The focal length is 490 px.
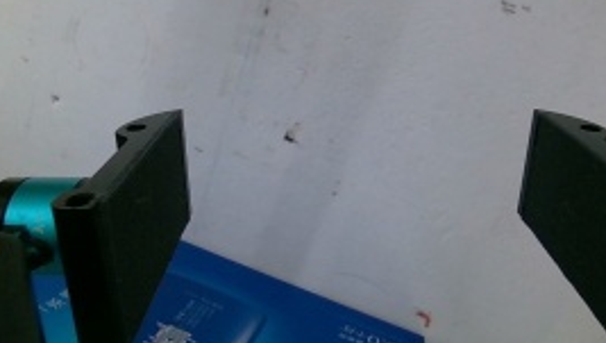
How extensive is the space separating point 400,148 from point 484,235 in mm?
70

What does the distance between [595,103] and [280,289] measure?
0.21m

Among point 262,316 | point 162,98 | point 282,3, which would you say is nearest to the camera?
point 262,316

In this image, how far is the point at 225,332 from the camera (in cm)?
23.9

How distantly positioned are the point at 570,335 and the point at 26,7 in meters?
0.39

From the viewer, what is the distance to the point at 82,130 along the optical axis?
316 mm

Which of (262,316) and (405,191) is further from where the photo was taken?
(405,191)

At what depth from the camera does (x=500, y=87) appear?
0.27 metres

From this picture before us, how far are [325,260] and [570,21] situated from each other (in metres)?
0.20

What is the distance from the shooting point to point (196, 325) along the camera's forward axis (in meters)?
0.23

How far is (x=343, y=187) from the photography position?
0.30 meters

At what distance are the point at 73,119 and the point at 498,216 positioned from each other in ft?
0.88

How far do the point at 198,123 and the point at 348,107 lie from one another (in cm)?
9.3

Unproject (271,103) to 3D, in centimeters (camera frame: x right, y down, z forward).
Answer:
(-1.9, -4.1, 29.4)

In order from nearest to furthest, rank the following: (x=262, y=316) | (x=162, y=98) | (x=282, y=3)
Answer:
(x=262, y=316)
(x=282, y=3)
(x=162, y=98)

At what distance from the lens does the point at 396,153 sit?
28.8cm

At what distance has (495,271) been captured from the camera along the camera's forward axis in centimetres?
29.1

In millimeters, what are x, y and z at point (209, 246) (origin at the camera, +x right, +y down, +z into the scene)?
(-58, 47, 315)

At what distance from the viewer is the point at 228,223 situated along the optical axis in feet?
1.02

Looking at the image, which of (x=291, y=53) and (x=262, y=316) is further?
(x=291, y=53)

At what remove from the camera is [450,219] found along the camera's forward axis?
0.29 m

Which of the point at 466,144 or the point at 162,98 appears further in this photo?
the point at 162,98

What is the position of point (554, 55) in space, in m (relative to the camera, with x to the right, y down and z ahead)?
(0.141, -0.064, 0.266)
